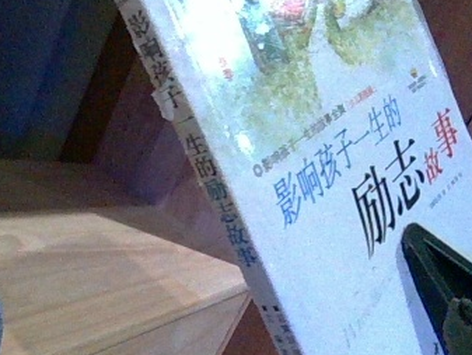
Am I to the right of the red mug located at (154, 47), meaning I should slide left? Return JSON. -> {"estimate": null}
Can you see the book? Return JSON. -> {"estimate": true}
